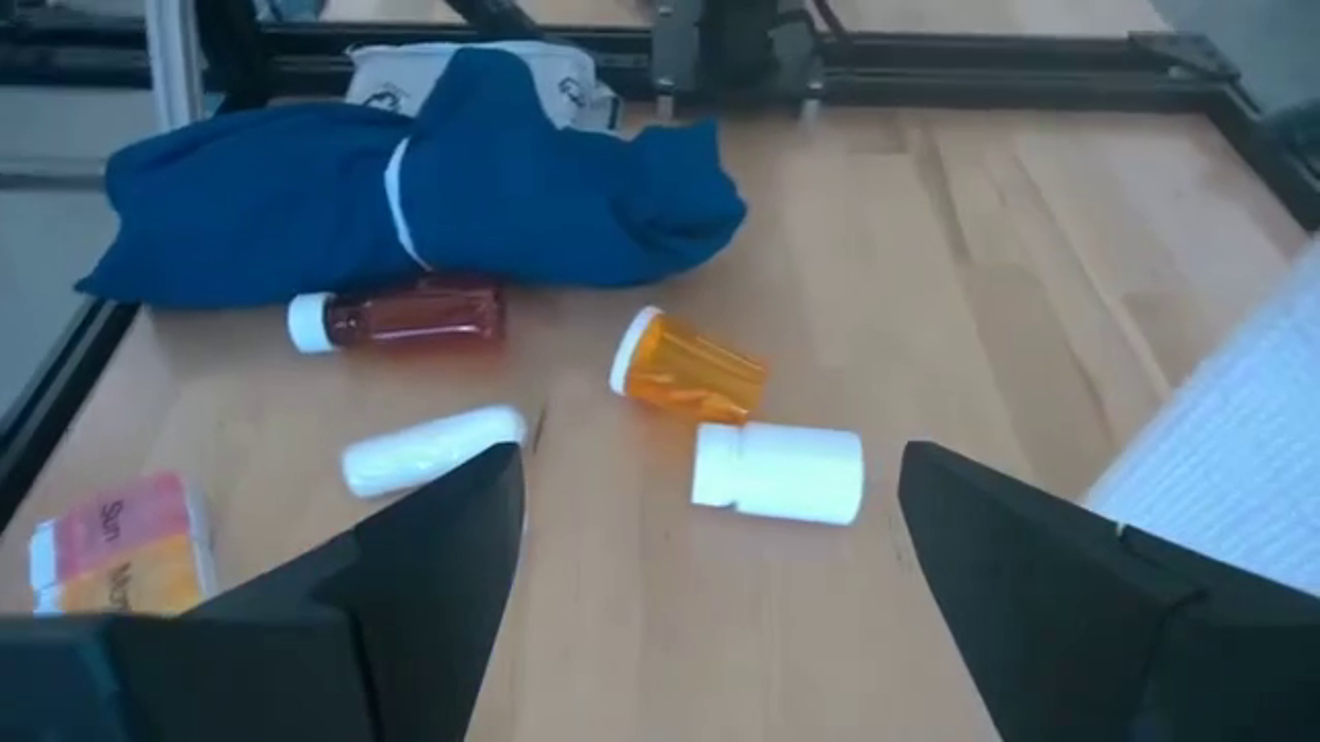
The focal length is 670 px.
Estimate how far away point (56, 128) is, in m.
0.46
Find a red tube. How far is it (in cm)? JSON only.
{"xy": [405, 320], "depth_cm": 33.9}
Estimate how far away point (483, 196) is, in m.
0.33
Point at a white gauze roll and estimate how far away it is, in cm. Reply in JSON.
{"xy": [430, 450], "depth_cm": 29.6}
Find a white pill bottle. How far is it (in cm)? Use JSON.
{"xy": [778, 473], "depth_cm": 28.6}
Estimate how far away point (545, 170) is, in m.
0.32
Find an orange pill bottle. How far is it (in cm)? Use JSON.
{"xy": [691, 369], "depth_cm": 32.2}
